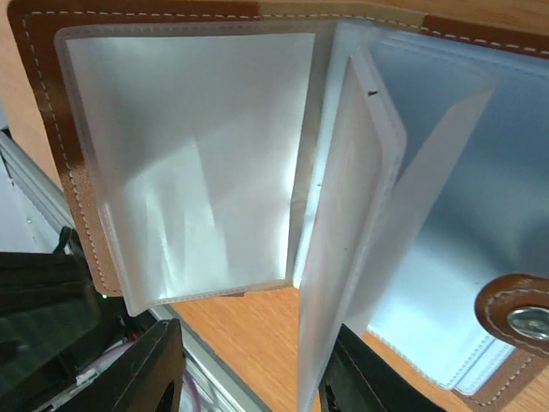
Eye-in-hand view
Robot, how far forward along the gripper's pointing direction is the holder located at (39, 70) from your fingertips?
0.023 metres

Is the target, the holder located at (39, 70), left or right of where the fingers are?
left

